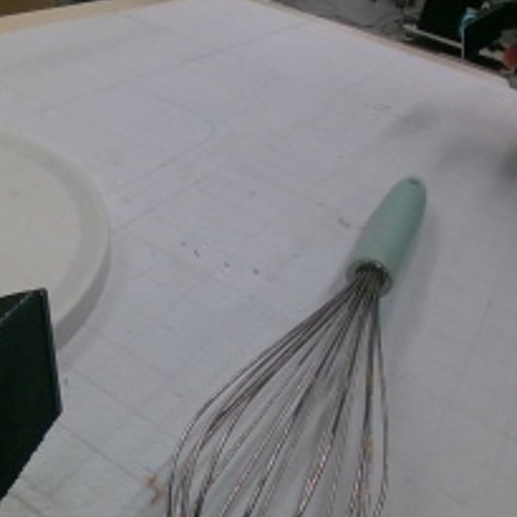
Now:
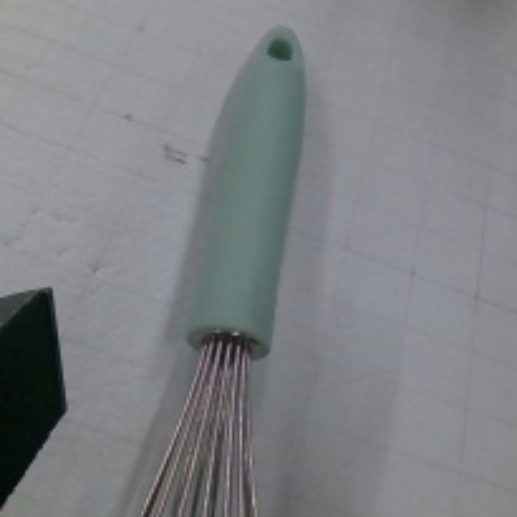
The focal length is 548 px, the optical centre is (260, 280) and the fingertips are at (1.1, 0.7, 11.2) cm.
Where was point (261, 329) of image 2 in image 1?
[392, 270]
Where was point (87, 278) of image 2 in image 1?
[289, 258]
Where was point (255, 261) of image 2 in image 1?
[391, 244]
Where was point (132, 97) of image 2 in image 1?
[323, 197]
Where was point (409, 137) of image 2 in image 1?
[493, 244]
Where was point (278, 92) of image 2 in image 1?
[409, 193]
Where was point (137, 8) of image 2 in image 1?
[331, 165]
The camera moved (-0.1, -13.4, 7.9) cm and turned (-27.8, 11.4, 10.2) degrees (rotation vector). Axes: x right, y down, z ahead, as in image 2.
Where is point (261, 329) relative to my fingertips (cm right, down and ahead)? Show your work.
In image 1: (392, 270)
Lens distortion: small
Without the rotation = (392, 270) rotated by (27.8, -11.4, -10.2) degrees = (260, -34)
Shift in y = -34 − 329 = -363 px
Pixels from centre = -34 − 280 = -314 px
Depth = (focal length × move down − pixels from centre × move ahead) / shift = (548 × (-13.4) − (-314) × 7.9) / (-363) = (-7343.2 − (-2480.6)) / (-363) = -4862.6 / (-363) = 13.4 cm
Right of the camera = (x − centre x) × depth / focal length = (261 − 260) × 13.4 / 548 = 0.0 cm
Down from the camera = (y − centre y) × depth / focal length = (329 − 280) × 13.4 / 548 = 1.2 cm
Offset = (right, down, depth) − fingertips = (0.0, 1.2, 13.4) − (1.1, 0.7, 11.2) = (-1.1, 0.5, 2.2) cm
Between the fingers? no
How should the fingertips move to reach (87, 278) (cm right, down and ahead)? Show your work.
In image 1: (289, 258)
Lens distortion: small
Without the rotation = (289, 258) rotated by (27.8, -11.4, -10.2) degrees = (141, -34)
Shift in y = -34 − 278 = -312 px
Pixels from centre = -34 − 280 = -314 px
Depth = (focal length × move down − pixels from centre × move ahead) / shift = (548 × (-13.4) − (-314) × 7.9) / (-312) = (-7343.2 − (-2480.6)) / (-312) = -4862.6 / (-312) = 15.6 cm
Right of the camera = (x − centre x) × depth / focal length = (87 − 260) × 15.6 / 548 = -4.9 cm
Down from the camera = (y − centre y) × depth / focal length = (278 − 280) × 15.6 / 548 = -0.1 cm
Offset = (right, down, depth) − fingertips = (-4.9, -0.1, 15.6) − (1.1, 0.7, 11.2) = (-6.0, -0.8, 4.4) cm
Between the fingers? no
